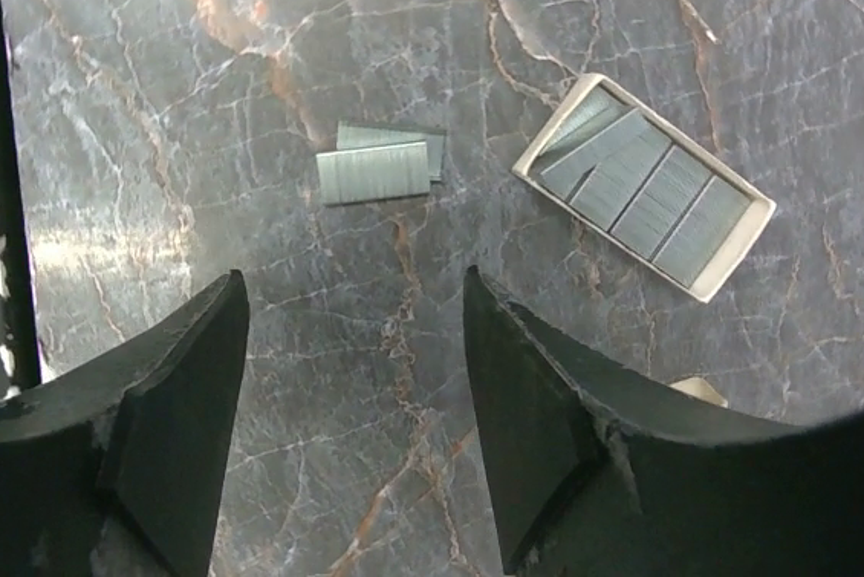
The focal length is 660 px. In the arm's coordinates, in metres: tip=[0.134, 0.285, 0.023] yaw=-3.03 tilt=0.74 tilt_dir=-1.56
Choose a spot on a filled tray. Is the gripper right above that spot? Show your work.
Filled tray: pixel (644, 184)
Where the gripper would land: (348, 269)
Gap right in the picture ≈ 0.072 m
Gap up in the picture ≈ 0.021 m
Picture right, in the arm's axes = (cos(yaw), sin(yaw)) = (cos(-3.03), sin(-3.03)) = (-0.994, -0.111)
Picture up, in the arm's axes = (-sin(yaw), cos(yaw)) = (0.111, -0.994)
Move = gap right × picture right + gap up × picture up = 0.072 × (-0.994, -0.111) + 0.021 × (0.111, -0.994) = (-0.069, -0.029) m
New position = tip + move = (0.134, 0.285) + (-0.069, -0.029) = (0.065, 0.256) m
Distance to move = √((-0.069)² + (-0.029)²) = 0.075 m
Lined up (within 0.02 m)? 0.075 ≥ 0.02, so no
